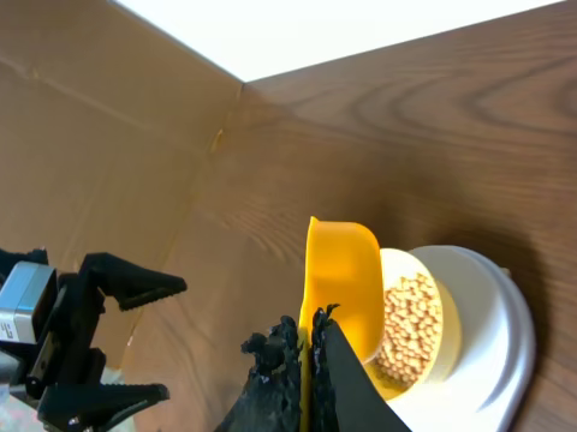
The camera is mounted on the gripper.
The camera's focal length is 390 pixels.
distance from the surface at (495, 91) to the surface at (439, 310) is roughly 25 cm
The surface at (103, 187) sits 92 cm from the camera.
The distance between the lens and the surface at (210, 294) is 73 cm.
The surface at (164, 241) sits 100 cm from the camera.
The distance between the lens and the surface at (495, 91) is 39 cm.
